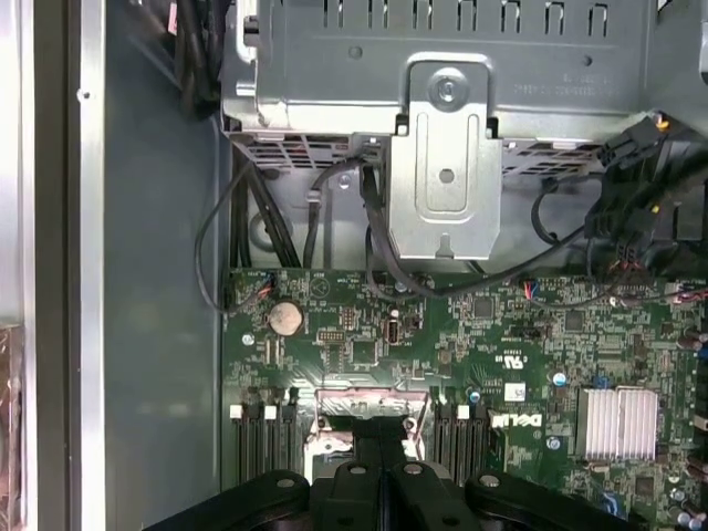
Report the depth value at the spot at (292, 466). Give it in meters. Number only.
0.279

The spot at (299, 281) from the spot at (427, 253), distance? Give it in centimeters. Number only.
10.8

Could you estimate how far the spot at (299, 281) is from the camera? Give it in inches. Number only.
10.9

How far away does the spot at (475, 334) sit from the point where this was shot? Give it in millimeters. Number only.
279

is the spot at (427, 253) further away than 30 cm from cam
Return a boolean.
False

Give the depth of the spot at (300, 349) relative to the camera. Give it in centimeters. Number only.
27.8

